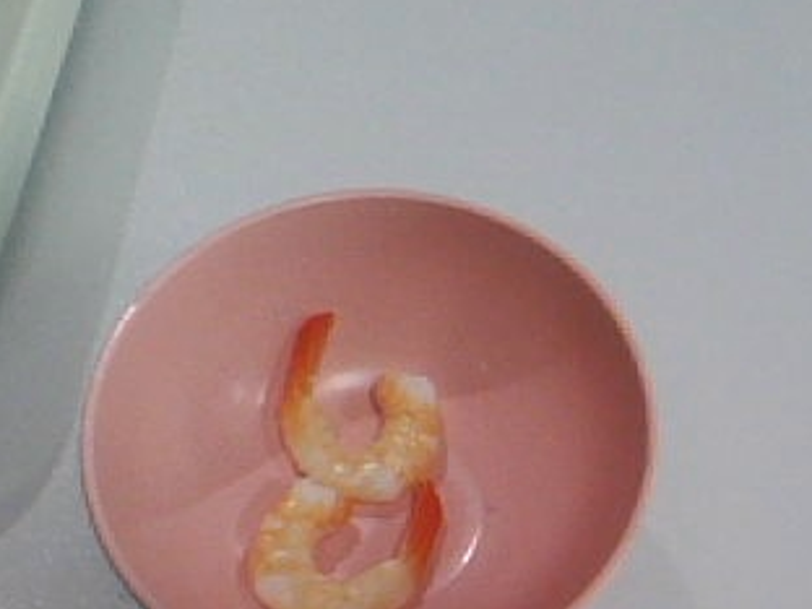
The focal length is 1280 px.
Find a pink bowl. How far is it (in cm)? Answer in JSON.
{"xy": [443, 290], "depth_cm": 34.8}
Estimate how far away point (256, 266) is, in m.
0.338
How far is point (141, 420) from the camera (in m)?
0.319
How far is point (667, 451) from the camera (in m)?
0.365
